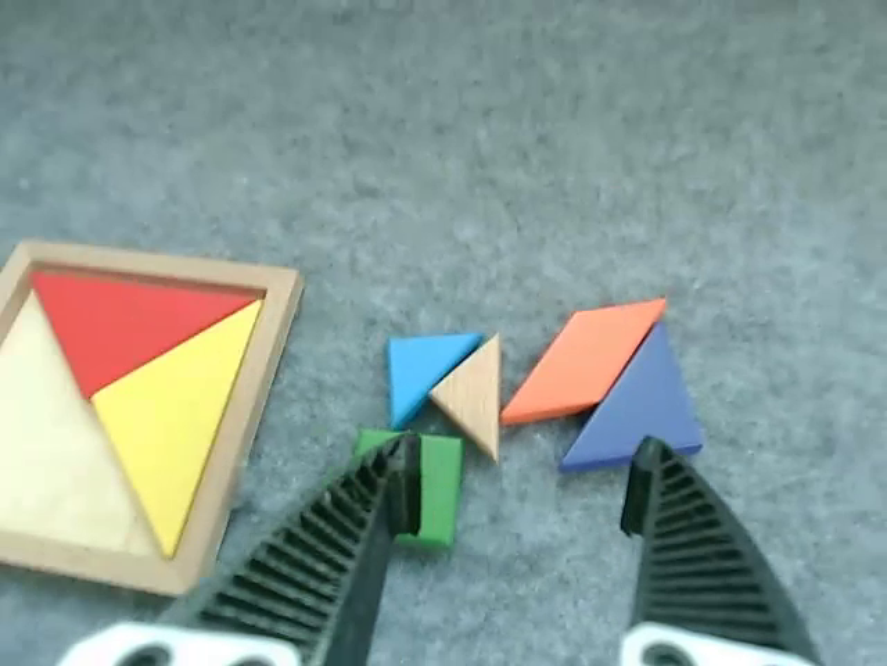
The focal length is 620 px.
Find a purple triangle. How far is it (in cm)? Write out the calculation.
Position in the image: (642, 398)
Edges: (608, 394), (690, 454)
Size in the image = sqrt((690 - 608)^2 + (454 - 394)^2) = 102 px
Physical size: about 3.2 cm
Depth = focal length * physical size / size in the image = 620 * 3.2 / 102 = 19.5 cm
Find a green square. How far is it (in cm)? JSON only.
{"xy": [440, 489], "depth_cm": 19.7}
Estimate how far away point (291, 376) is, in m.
0.229
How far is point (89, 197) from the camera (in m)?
0.276
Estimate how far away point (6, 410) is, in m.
0.227
